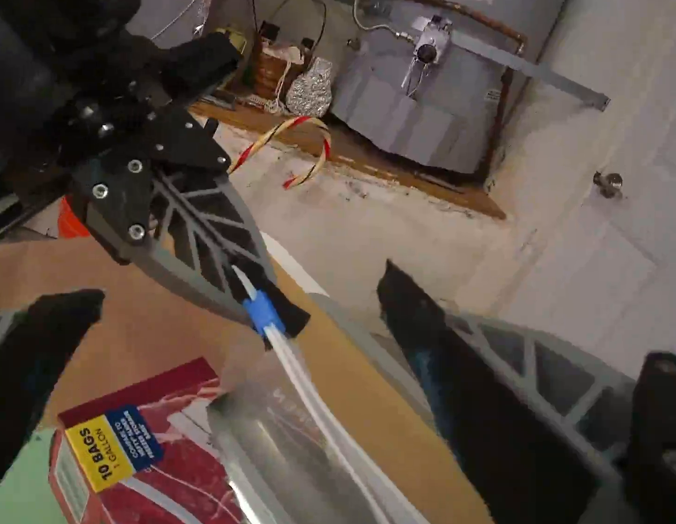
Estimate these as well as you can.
Input: Could you estimate how far the point located at (261,310) is from the camera?
Output: 16.6cm
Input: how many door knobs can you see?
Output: there's just one door knob.
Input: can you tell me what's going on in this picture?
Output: black and grey robot grippers are over a cardboard surface with a red box on it, and one is holding something white and stringy with a blue band, with a big grey tank and a white door in the background.
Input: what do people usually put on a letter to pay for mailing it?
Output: a postage stamp
